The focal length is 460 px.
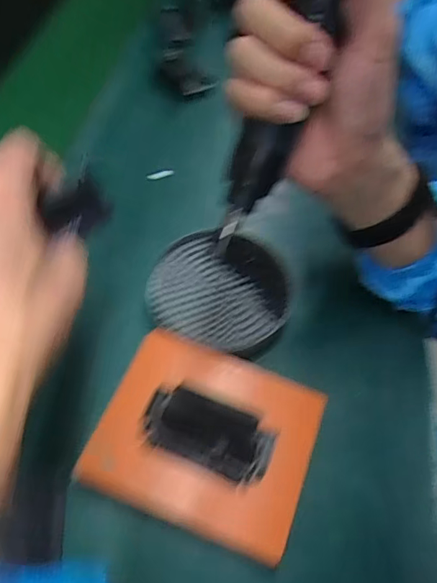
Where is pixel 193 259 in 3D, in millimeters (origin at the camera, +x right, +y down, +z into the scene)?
(-21, -27, 392)

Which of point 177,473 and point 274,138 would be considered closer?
point 274,138

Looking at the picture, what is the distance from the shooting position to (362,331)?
0.38 m

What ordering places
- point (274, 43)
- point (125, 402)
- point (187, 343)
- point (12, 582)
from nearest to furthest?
point (12, 582), point (274, 43), point (125, 402), point (187, 343)

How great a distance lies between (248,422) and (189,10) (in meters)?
0.49

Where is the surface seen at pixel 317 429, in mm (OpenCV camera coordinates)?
(69, 96, 318)

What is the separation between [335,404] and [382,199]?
146 millimetres

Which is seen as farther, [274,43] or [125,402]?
[125,402]

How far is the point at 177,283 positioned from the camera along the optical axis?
381 millimetres

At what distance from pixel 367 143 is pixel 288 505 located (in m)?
0.22

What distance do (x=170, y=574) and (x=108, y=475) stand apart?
0.07m

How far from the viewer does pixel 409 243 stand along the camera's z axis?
13.12 inches

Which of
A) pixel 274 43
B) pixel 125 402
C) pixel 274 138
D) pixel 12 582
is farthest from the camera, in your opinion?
pixel 125 402

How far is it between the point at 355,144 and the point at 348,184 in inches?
1.09

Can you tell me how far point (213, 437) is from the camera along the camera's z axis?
31.8 cm

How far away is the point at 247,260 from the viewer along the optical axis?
39.0cm

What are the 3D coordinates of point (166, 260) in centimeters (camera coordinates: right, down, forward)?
(-4.4, -2.6, 39.0)

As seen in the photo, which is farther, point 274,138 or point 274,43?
point 274,138

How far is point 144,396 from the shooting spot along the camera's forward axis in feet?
1.04

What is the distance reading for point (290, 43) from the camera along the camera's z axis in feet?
0.73

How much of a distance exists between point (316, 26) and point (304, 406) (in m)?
0.23

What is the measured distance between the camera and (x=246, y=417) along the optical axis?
31.7cm

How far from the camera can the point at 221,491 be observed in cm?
29.0
